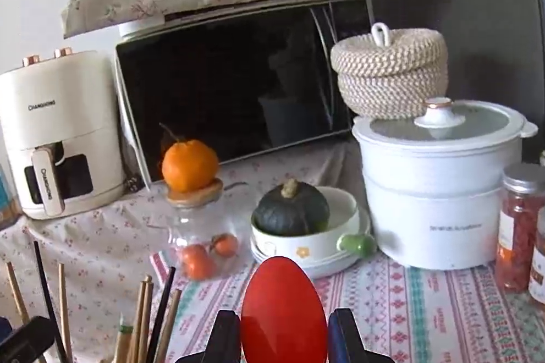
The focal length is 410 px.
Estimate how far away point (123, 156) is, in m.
0.75
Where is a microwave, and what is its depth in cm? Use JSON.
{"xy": [246, 83], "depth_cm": 66.8}
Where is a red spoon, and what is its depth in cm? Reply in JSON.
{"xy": [282, 313], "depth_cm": 11.8}
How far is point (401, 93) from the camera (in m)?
0.51
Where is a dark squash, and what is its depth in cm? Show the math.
Location: (295, 207)
Opposite edges: (256, 207), (329, 207)
Apparent size = 329 - 256 = 73 px
Actual size ≈ 10.0 cm
Depth = focal length * actual size / apparent size = 410 * 10.0 / 73 = 56.2 cm
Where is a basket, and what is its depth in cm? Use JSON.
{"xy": [389, 73], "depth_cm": 49.1}
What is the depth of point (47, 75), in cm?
59.6
